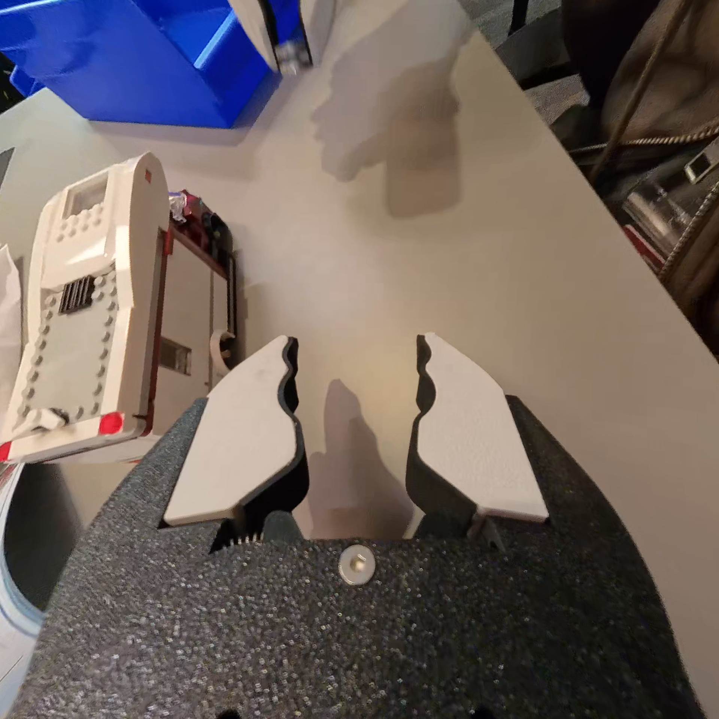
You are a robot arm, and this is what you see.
Tell me the distance from the camera to the point at (168, 370). Tell me briefly.
The point at (168, 370) sits about 0.146 m away.
Distance of the point at (11, 555) from the lens? Tell me briefly.
Maybe 0.199 m.
Work out how far the point at (73, 290) is from the camera's viewpoint. Tell me briefly.
I'd say 0.146 m.
Please compare the point at (603, 502) and the point at (228, 160) and say which is nearer to the camera. Tell me briefly.
It's the point at (603, 502).
whats closer to the camera the point at (154, 75) or the point at (572, 182)
Tell me briefly.
The closer one is the point at (572, 182).
Estimate how far the point at (603, 502) lies from the point at (154, 75) in the physical scene. Tell me briefly.
roughly 0.403 m
